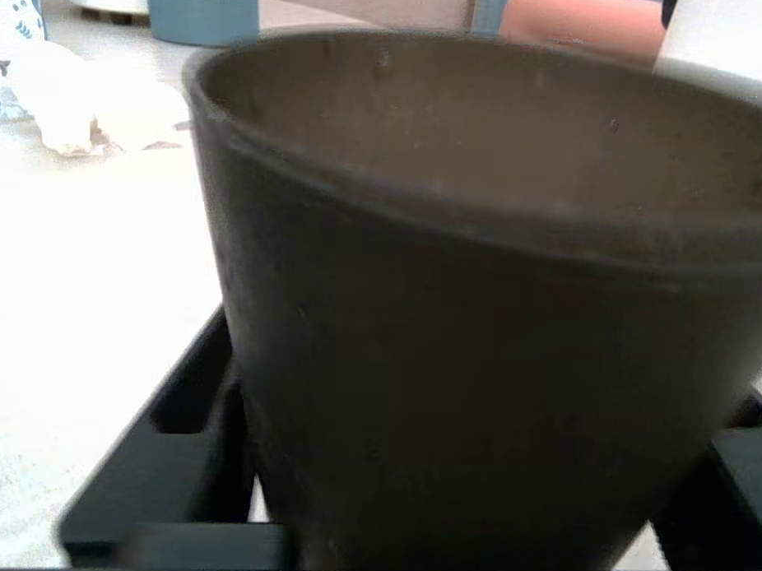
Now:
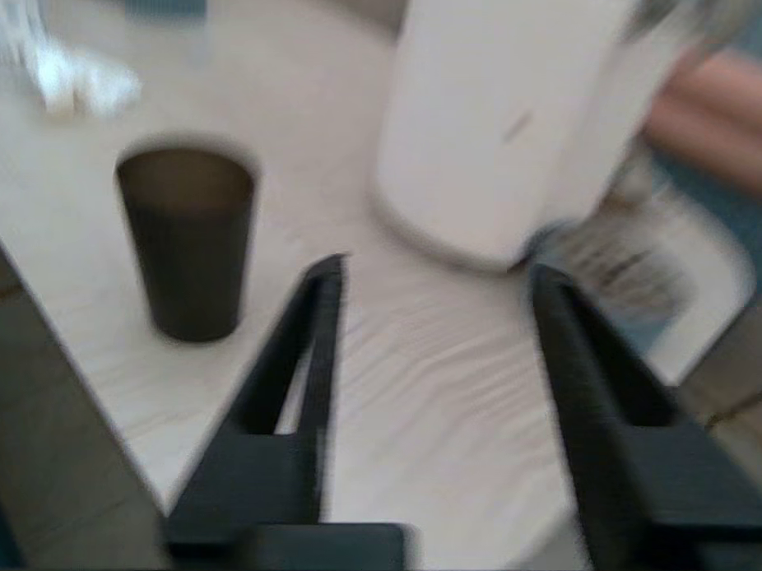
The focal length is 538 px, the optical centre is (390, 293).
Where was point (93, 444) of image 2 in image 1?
out of view
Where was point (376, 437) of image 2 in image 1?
out of view
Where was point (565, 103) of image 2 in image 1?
out of view
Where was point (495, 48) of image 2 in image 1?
out of view
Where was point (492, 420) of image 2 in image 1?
out of view
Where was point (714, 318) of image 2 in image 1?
out of view
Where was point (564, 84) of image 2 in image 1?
out of view
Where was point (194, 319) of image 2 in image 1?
out of view
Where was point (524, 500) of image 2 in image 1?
out of view
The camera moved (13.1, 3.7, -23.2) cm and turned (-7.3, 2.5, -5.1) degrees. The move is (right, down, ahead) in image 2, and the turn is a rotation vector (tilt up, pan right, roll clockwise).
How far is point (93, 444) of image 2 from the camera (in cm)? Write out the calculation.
Same point in image 1: out of view, so can't triangulate
Estimated depth ≈ 96.9 cm
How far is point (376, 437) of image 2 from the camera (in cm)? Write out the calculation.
Same point in image 1: out of view, so can't triangulate
Estimated depth ≈ 33.9 cm
